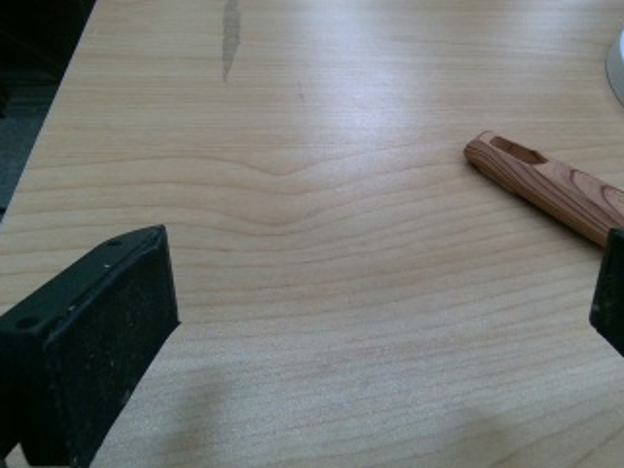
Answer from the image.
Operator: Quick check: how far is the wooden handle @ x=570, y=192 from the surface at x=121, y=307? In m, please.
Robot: 0.142 metres.
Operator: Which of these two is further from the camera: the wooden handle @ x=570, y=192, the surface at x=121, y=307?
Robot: The wooden handle @ x=570, y=192.
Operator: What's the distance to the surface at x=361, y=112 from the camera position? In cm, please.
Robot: 18.7 centimetres.
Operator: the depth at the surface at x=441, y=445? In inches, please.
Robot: 4.0 inches.
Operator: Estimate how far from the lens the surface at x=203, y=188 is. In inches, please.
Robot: 6.0 inches.
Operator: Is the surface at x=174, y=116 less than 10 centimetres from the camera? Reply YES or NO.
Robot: NO.
